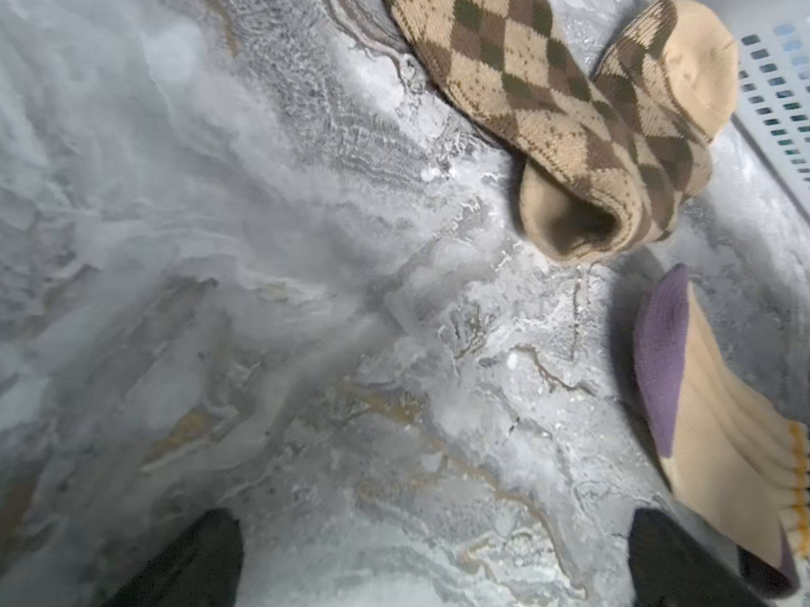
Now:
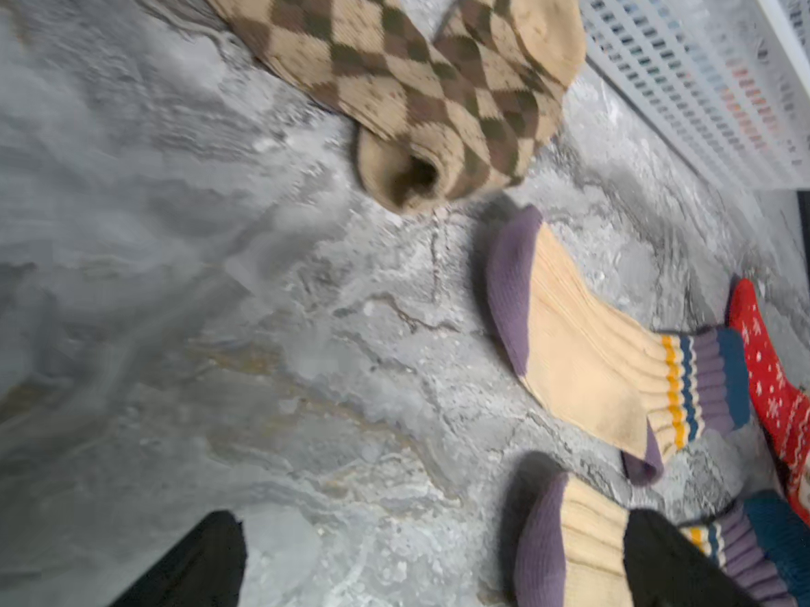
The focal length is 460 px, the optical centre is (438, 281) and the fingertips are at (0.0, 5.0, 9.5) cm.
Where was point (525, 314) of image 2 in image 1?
[677, 387]
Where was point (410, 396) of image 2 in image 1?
[545, 464]
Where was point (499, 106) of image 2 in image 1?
[654, 153]
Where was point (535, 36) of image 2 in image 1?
[683, 82]
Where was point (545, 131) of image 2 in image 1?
[696, 183]
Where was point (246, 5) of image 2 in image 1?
[431, 27]
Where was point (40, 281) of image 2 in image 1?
[219, 300]
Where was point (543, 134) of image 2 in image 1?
[693, 187]
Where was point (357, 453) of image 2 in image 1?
[491, 523]
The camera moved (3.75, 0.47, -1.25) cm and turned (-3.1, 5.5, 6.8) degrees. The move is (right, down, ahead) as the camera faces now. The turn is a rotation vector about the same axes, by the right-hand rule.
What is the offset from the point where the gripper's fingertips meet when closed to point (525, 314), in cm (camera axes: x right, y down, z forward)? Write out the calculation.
Match in image 1: (677, 387)
Lens distortion: small
Without the rotation = (677, 387) rotated by (3.1, -5.5, -6.8) degrees = (630, 332)
Shift in x = 630 - 525 = 105 px
Pixels from centre = 630 - 438 = 192 px
Depth = (focal length * move right - pixels from centre * move ahead) / shift = (460 * 3.75 - 192 * (-1.25)) / 105 = (1725 - (-240)) / 105 = 1965 / 105 = 18.7 cm
Right of the camera = (x - centre x) * depth / focal length = (525 - 438) * 18.7 / 460 = 3.5 cm
Down from the camera = (y - centre y) * depth / focal length = (314 - 281) * 18.7 / 460 = 1.3 cm
From the fingertips = (right, down, depth) - fingertips = (3.5, 1.3, 18.7) - (0.0, 5.0, 9.5) = (3.5, -3.7, 9.2) cm
Is that point where the fingertips would close? no
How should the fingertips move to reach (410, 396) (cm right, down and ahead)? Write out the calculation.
Match in image 1: (545, 464)
Lens distortion: small
Without the rotation = (545, 464) rotated by (3.1, -5.5, -6.8) degrees = (516, 422)
Shift in x = 516 - 410 = 106 px
Pixels from centre = 516 - 438 = 78 px
Depth = (focal length * move right - pixels from centre * move ahead) / shift = (460 * 3.75 - 78 * (-1.25)) / 106 = (1725 - (-97.5)) / 106 = 1822.5 / 106 = 17.2 cm
Right of the camera: about -1.0 cm
Down from the camera: about 4.0 cm
From the fingertips = (right, down, depth) - fingertips = (-1.0, 4.0, 17.2) - (0.0, 5.0, 9.5) = (-1.0, -1.0, 7.7) cm
Is that point where the fingertips would close? no
